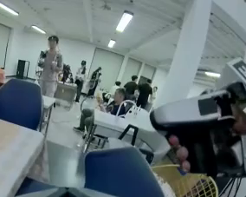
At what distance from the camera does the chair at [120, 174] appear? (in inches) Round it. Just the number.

15

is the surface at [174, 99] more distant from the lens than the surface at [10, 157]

yes

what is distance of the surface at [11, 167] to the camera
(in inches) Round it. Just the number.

11

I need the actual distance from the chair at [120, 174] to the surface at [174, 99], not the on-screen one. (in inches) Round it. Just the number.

53

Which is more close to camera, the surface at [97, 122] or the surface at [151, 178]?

surface at [151, 178]

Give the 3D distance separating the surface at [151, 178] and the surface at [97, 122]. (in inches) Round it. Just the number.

49

